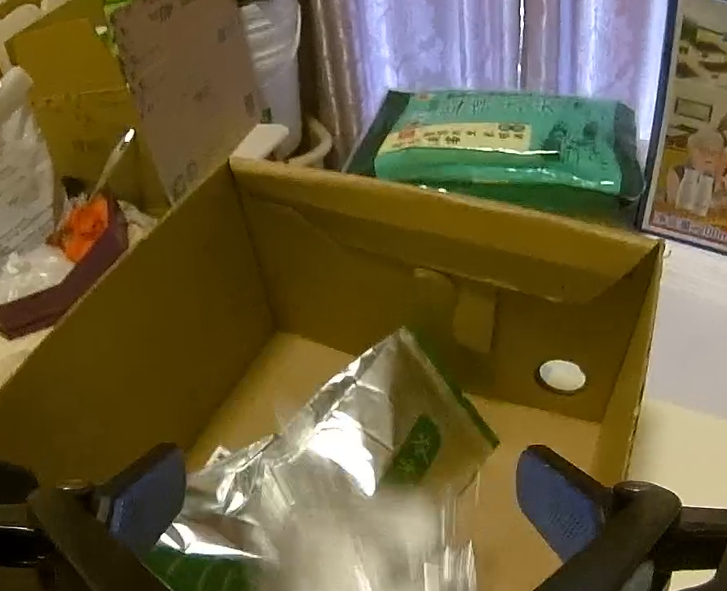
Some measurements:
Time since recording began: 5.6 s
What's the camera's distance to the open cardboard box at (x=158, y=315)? About 274 mm.
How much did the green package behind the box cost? I can't tell its price from the photo.
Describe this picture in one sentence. A gripper's two fingers reach over an open cardboard box holding shiny silver and green packaging, with a green package, curtains and assorted items behind it.
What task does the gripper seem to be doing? It seems to be putting shiny packages into a box or taking them out.
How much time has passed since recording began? 5.6 seconds
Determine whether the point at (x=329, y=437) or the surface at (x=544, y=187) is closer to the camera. The point at (x=329, y=437) is closest.
